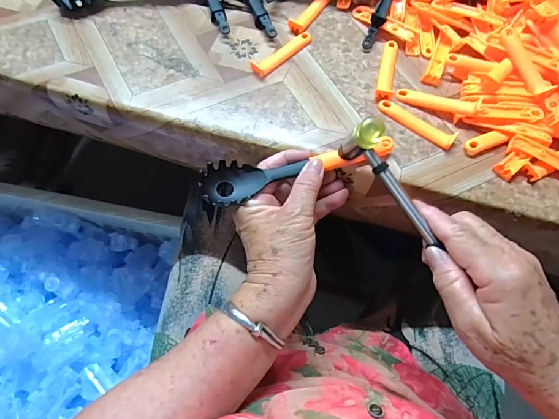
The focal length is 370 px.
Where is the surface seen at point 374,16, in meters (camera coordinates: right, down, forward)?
(0.096, -0.196, 0.378)

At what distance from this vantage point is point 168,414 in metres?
0.240

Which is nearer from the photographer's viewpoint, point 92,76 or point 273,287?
point 273,287

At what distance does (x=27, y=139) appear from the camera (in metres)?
1.003

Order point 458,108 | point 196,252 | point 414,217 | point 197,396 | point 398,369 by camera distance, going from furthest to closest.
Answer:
point 196,252
point 398,369
point 458,108
point 414,217
point 197,396

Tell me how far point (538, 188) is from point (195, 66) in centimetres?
33.8

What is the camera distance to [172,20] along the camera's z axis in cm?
39.4

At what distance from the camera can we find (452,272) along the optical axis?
10.15 inches

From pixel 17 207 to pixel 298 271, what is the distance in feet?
2.030

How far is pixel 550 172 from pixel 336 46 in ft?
0.767

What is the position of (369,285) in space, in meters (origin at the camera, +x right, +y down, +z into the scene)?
(0.216, 0.182, 0.891)

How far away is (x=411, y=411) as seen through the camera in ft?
0.945

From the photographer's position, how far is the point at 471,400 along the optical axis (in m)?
0.391

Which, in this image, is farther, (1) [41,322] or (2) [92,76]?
(1) [41,322]

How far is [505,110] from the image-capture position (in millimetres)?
345

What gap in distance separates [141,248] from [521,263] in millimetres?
600

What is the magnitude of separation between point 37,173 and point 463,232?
112.1 centimetres

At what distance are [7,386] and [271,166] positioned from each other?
506 millimetres

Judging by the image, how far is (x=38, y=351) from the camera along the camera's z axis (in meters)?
0.521

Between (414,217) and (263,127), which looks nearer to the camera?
(414,217)

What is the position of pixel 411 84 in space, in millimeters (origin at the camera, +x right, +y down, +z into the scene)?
(131, -124, 370)

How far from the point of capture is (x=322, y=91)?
0.364 metres

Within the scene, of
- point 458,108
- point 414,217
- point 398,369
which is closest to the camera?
point 414,217
